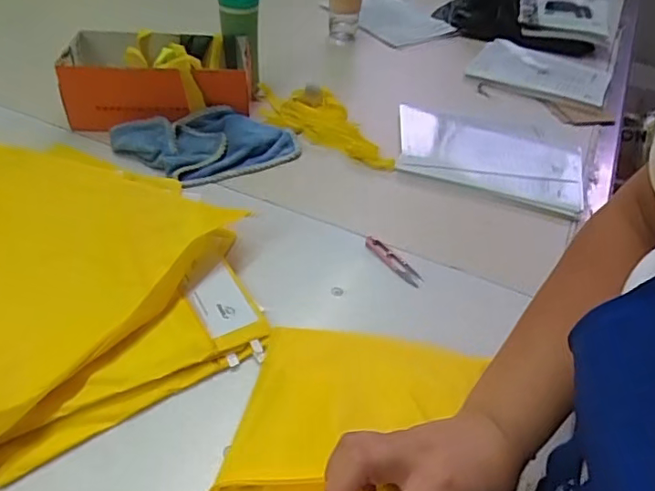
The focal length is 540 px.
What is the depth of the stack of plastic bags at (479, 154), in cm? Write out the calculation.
Endpoints: (398, 133), (583, 184)
True span ≈ 34.9 cm
Apparent span = √((583 - 398)² + (184 - 133)²) = 192 px
Depth = focal length × true span / apparent span = 540 × 34.9 / 192 = 98.2 cm
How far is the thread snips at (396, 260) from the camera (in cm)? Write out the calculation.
Endpoints: (366, 238), (419, 284)
True span ≈ 9.6 cm
Apparent span = √((419 - 366)² + (284 - 238)²) = 70 px
Depth = focal length × true span / apparent span = 540 × 9.6 / 70 = 74.1 cm
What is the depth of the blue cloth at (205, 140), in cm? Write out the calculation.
Endpoints: (134, 159), (291, 131)
True span ≈ 26.0 cm
Apparent span = √((291 - 134)² + (159 - 131)²) = 159 px
Depth = focal length × true span / apparent span = 540 × 26.0 / 159 = 88.3 cm
